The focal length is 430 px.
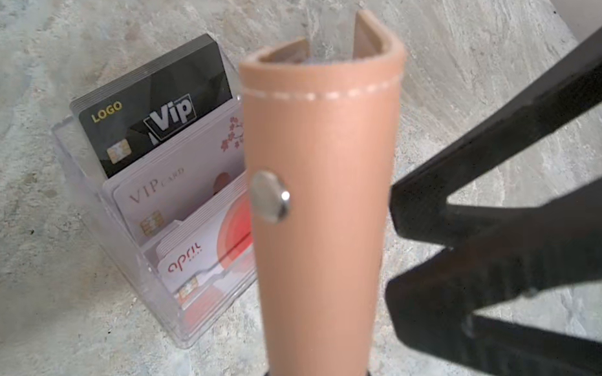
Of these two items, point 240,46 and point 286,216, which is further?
point 240,46

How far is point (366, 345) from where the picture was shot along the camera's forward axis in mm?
78

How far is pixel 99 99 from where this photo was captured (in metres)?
0.201

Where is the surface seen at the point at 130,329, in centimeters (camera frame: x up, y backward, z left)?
(-6.9, -24.2, 8.9)

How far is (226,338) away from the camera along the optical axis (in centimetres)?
25.9

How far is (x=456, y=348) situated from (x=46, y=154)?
244 millimetres

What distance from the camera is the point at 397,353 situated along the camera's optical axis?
0.299 metres

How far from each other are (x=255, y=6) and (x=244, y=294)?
0.701ft

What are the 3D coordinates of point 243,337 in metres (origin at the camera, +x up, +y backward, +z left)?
(-0.079, -0.262, 0.033)

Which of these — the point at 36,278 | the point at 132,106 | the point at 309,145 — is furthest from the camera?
the point at 36,278

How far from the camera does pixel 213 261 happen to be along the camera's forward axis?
0.736 ft

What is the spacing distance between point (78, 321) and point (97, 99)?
0.355ft

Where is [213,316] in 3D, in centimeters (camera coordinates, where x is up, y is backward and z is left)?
(-6.4, -24.6, 4.7)

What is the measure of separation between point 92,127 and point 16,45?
4.42 inches

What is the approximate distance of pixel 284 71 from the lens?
52 millimetres

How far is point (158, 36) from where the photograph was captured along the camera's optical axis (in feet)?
0.990

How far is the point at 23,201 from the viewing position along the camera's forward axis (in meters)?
0.240

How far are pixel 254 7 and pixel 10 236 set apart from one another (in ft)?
0.741

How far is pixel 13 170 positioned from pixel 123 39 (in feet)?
0.341

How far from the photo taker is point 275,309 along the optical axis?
0.234ft

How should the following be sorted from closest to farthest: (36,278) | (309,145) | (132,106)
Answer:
(309,145), (132,106), (36,278)

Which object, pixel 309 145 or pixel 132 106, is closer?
pixel 309 145
